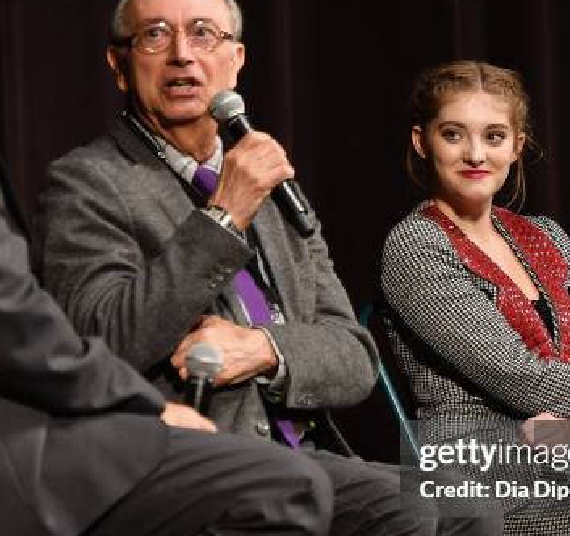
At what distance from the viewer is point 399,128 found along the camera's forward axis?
6.82 metres

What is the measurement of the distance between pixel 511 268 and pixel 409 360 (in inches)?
12.8

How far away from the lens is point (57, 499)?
3394 mm

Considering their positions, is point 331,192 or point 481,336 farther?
point 331,192

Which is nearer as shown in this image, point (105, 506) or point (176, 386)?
point (105, 506)

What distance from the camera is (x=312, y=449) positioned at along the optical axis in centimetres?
471

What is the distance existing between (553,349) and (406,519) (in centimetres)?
127

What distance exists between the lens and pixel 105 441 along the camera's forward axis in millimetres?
3486

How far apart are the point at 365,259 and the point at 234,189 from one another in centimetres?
249

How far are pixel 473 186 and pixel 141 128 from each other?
1007mm

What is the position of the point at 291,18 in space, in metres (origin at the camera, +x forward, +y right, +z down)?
(6.77, 0.01, -0.50)

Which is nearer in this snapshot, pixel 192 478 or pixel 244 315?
pixel 192 478

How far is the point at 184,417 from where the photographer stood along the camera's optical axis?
388cm

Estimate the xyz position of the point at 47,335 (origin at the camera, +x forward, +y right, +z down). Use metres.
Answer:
(3.44, -0.24, 0.07)

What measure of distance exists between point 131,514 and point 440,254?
1.97 meters

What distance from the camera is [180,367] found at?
4332 millimetres

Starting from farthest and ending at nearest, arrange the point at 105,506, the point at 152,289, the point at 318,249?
the point at 318,249 → the point at 152,289 → the point at 105,506

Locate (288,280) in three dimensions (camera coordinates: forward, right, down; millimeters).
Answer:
(4825, 5, 17)

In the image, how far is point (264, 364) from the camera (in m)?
4.43

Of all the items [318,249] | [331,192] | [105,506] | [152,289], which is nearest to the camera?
[105,506]

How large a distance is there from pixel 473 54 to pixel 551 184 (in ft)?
1.04

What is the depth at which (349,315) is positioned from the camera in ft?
16.4

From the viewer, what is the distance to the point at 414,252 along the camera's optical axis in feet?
17.9
